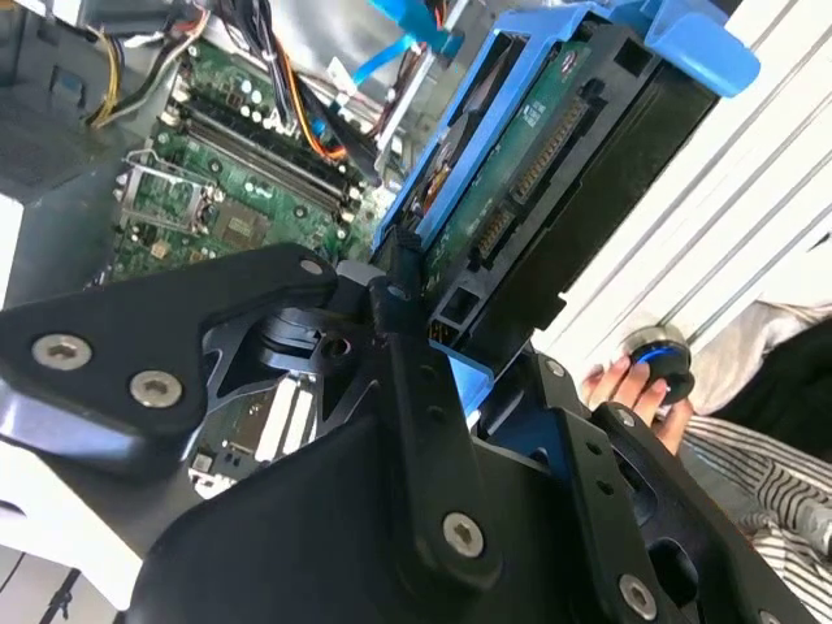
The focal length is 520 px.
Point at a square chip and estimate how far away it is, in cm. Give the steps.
Pixel: (241, 228)
Opposite edges: (219, 216), (263, 238)
Apparent size = √((263 - 219)² + (238 - 216)²) = 49 px
Physical size ≈ 4.0 cm
Distance from the camera = focal length · physical size / apparent size = 520 · 4.0 / 49 = 42.4 cm
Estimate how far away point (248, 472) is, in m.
0.405
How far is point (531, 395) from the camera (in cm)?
12.0
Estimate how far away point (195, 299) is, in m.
0.088
